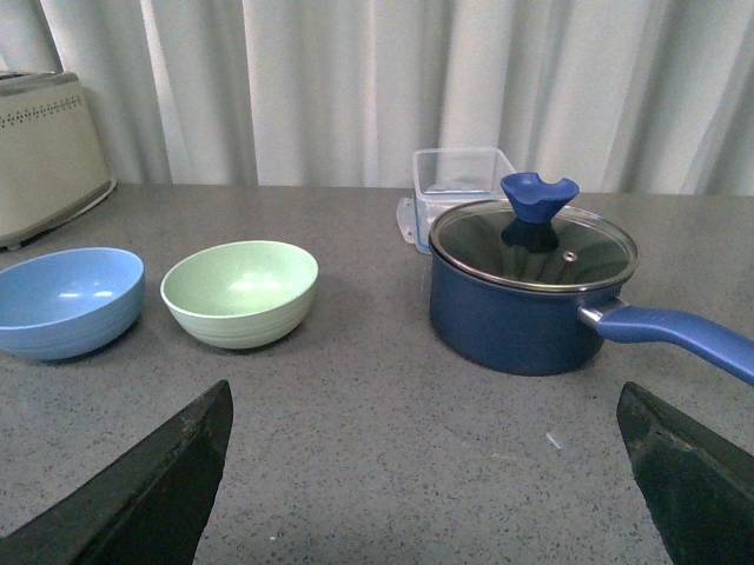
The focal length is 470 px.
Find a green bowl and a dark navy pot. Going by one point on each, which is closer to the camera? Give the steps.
Green bowl: at (242, 293), depth ≈ 46.7 cm
Dark navy pot: at (534, 288), depth ≈ 32.7 cm
Depths: 32.7 < 46.7
Closer to the camera: dark navy pot
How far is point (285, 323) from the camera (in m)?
0.390
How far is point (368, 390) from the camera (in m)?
0.365
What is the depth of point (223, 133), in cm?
74.7
